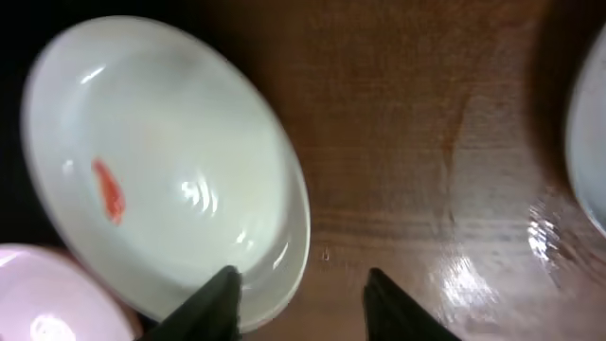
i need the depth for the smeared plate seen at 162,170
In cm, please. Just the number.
19.6
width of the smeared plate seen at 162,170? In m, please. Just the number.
0.182
